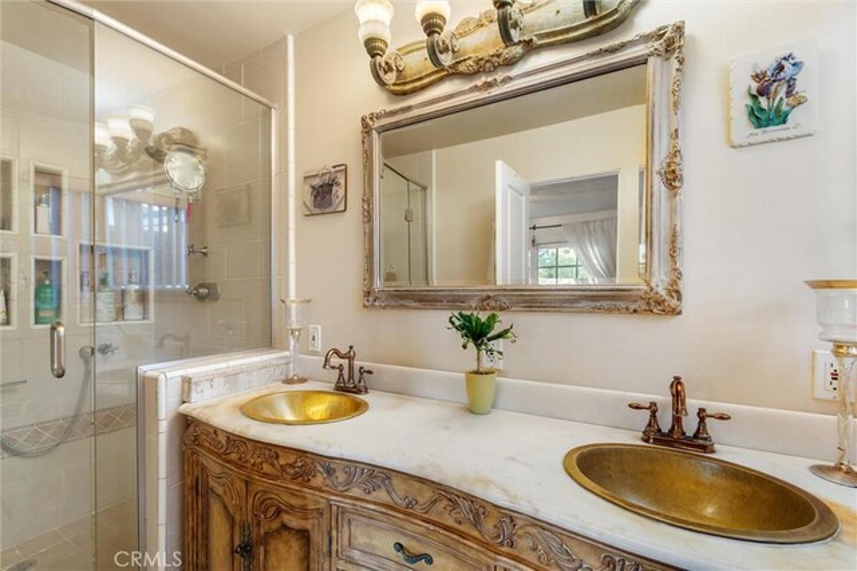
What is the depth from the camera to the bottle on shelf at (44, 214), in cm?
151.2
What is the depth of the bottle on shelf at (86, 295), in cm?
148.7
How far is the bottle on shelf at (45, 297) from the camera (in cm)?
150.3
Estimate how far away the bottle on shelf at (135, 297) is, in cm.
163.4
